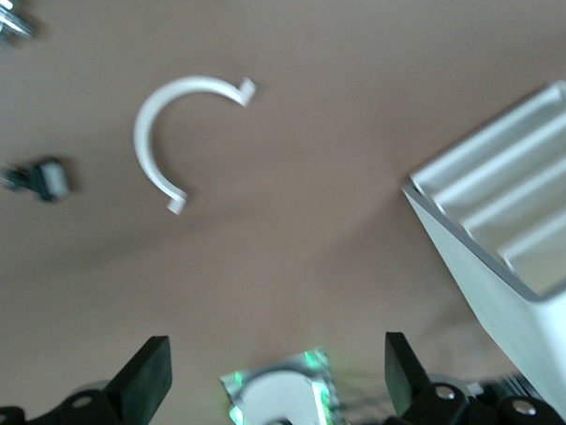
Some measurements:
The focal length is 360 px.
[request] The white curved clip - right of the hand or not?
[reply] no
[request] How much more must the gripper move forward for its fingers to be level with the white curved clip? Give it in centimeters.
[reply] roughly 29 cm
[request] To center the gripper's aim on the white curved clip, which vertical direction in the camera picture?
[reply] up
